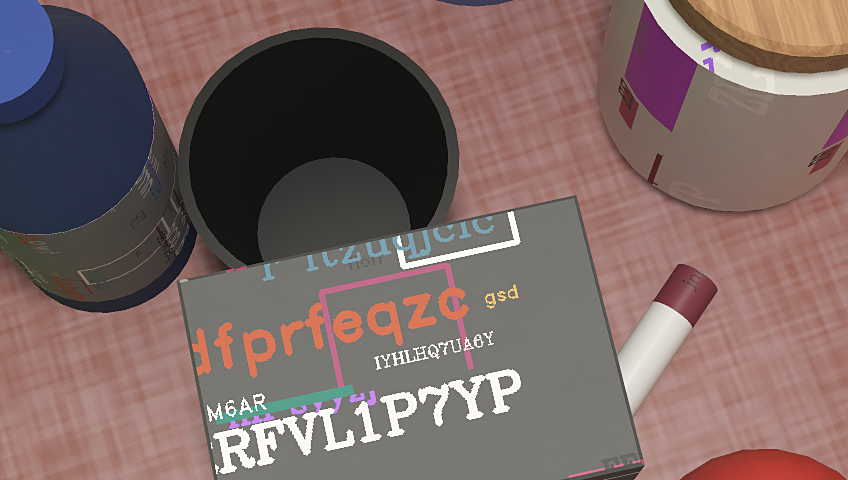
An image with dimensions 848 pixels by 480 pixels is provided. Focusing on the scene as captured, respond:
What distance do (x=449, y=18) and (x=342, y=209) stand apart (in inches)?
2.84

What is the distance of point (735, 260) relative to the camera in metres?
0.553

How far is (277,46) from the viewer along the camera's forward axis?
0.493 m

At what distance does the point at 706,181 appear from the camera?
52.7 centimetres

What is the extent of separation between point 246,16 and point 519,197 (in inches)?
4.13

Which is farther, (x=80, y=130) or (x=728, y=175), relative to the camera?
(x=728, y=175)

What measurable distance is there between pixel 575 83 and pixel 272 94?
0.348 ft

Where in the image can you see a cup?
(315,147)

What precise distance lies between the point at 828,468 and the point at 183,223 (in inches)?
7.73

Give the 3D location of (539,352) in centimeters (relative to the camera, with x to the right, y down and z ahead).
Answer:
(2.4, 2.3, 37.8)

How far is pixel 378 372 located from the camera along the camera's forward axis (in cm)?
37.8

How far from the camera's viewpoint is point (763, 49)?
43.5 centimetres

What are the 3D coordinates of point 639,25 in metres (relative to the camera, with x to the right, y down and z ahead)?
(0.056, -0.056, 0.472)

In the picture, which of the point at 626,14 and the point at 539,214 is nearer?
the point at 539,214

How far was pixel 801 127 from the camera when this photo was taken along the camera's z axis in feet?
1.560

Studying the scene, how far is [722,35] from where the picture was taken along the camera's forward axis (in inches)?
17.27

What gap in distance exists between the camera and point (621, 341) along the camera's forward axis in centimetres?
54.7
